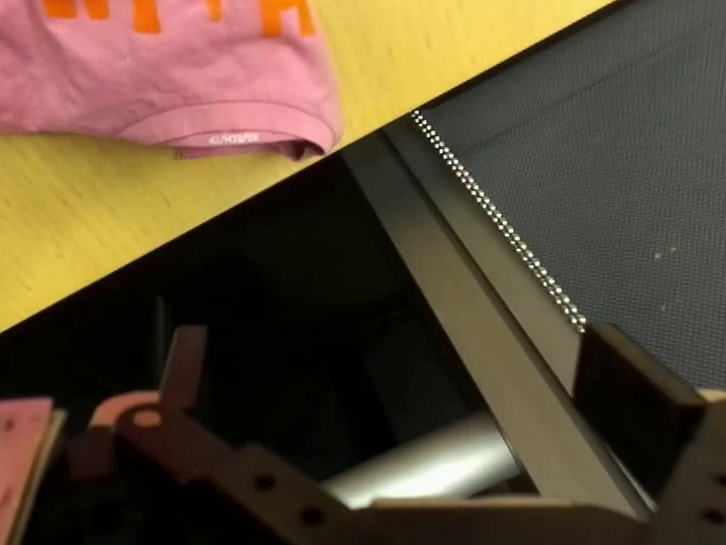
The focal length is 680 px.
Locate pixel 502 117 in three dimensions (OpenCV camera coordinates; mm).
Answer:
(81, -91, 414)

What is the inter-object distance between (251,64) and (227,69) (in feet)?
0.034

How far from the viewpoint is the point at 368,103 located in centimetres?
38.8

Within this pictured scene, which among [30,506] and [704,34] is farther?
[704,34]

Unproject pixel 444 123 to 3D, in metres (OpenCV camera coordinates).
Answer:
(0.048, -0.089, 0.418)

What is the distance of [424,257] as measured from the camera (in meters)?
0.374

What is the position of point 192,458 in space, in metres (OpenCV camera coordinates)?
(-0.025, 0.027, 0.097)

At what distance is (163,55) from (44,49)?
0.052 meters

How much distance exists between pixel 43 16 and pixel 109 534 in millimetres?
230

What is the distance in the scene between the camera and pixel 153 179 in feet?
1.220

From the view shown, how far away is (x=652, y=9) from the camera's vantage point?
0.406 m

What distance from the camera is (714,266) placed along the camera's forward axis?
13.25 inches

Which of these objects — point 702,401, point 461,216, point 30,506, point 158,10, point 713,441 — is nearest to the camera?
point 30,506

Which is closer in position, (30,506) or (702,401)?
(30,506)

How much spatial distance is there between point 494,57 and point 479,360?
17.4 centimetres

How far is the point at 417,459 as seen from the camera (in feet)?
1.159

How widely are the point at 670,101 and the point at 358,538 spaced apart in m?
0.375

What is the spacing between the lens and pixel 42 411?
0.106m

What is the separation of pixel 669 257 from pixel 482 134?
0.415ft

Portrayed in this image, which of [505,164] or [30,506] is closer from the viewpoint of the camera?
[30,506]

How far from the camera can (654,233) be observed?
35.4cm

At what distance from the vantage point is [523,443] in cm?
30.8

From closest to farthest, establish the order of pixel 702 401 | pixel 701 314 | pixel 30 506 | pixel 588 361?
pixel 30 506
pixel 702 401
pixel 588 361
pixel 701 314
